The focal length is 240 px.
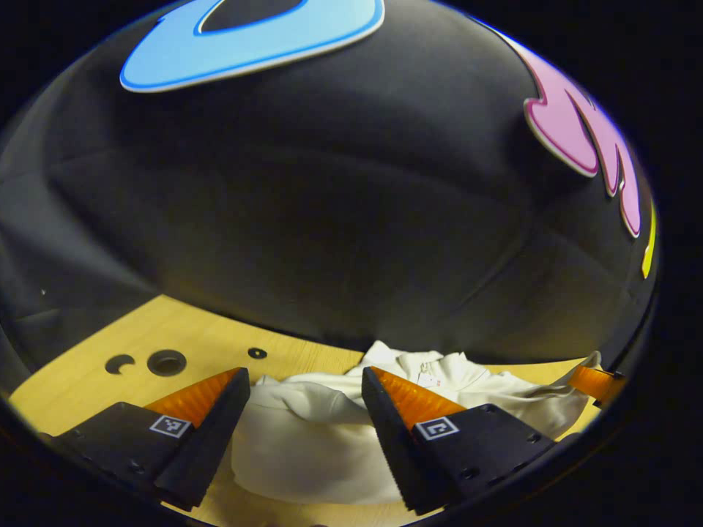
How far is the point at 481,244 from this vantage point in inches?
7.17

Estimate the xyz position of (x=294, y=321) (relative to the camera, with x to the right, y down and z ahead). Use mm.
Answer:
(-68, 80, 269)

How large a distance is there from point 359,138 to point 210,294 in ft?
0.860

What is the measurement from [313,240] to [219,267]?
11.6cm

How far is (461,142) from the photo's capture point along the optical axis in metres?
0.135

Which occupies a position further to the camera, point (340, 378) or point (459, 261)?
point (340, 378)

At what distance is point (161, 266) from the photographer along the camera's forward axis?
0.234 meters

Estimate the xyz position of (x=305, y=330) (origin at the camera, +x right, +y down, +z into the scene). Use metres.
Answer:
(-0.055, 0.095, 0.278)

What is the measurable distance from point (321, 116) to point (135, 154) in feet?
0.655

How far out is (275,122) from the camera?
135 millimetres

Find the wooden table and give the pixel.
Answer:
(82, 388)

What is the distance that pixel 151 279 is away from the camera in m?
0.255

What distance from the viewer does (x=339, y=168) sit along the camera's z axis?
0.511 feet

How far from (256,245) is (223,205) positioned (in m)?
0.052

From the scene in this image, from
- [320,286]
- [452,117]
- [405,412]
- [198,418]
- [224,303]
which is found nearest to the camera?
[198,418]

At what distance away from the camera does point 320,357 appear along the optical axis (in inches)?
11.44

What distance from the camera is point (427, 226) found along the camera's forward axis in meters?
0.178

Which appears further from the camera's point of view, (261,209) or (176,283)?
(176,283)

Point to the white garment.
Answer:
[309,446]
